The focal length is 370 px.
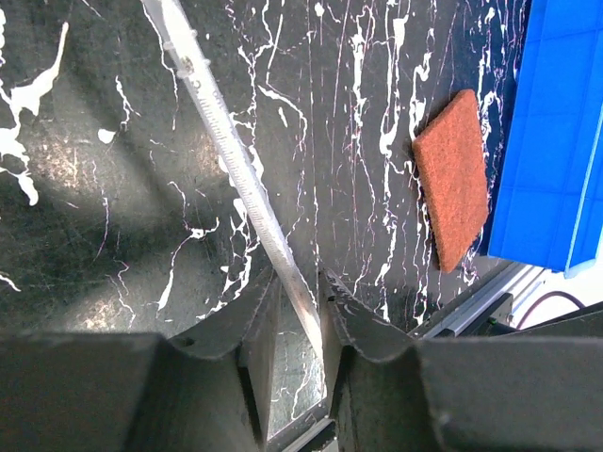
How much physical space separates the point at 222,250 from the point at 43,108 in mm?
95

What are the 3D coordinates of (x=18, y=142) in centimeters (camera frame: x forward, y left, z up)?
(12.4, 9.7, 3.0)

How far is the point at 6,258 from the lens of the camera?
12.7 centimetres

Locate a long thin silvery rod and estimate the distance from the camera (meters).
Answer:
[236,160], 0.106 meters

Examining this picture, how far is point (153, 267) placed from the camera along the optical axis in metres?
0.16

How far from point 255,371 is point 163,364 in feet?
0.14

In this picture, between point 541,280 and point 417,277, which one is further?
point 541,280

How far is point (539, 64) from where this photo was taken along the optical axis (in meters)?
0.40

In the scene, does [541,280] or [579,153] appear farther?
[541,280]

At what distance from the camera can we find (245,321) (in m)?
0.09

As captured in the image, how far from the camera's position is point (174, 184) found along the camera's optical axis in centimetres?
16.4

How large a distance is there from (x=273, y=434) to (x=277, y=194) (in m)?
0.16

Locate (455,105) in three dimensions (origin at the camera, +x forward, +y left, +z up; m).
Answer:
(0.309, -0.129, 0.105)

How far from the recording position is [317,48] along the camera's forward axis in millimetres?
208

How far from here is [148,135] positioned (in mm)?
153

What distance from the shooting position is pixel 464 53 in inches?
12.83

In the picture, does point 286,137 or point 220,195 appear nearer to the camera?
point 220,195

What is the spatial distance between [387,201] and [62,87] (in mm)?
217
